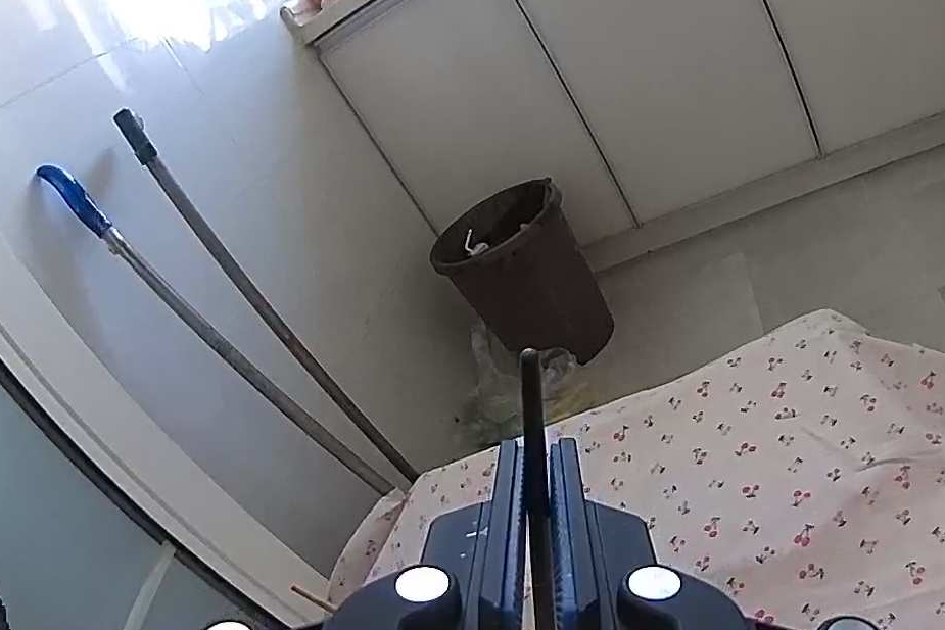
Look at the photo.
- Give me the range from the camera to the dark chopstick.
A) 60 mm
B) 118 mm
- B
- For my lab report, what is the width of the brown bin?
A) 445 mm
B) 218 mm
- B
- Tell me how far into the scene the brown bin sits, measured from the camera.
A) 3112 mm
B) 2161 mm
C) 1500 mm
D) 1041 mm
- D
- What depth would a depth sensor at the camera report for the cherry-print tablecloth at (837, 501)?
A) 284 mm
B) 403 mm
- B
